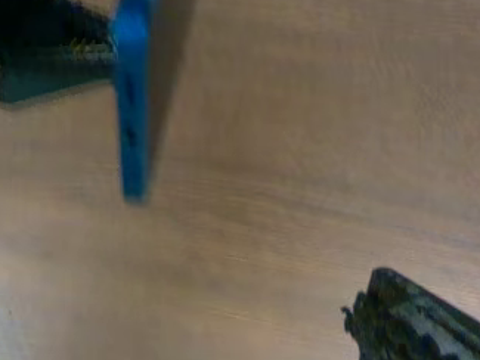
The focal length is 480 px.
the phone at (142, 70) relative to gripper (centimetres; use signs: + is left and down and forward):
0.8, -3.1, 4.0
